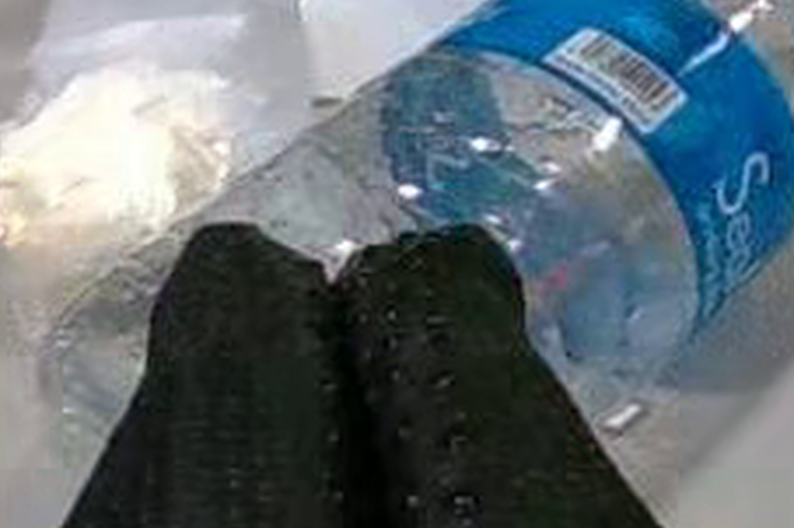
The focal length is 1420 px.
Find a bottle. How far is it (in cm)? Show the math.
Position in the image: (638, 117)
Edge pixels: (438, 44), (666, 362)
Size in the image = sqrt((666 - 438)^2 + (362 - 44)^2) = 391 px
True size: about 4.8 cm
Distance from the camera = focal length * true size / size in the image = 1420 * 4.8 / 391 = 17.4 cm
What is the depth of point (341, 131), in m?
0.175
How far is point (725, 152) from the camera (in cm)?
16.8
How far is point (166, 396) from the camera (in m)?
0.075
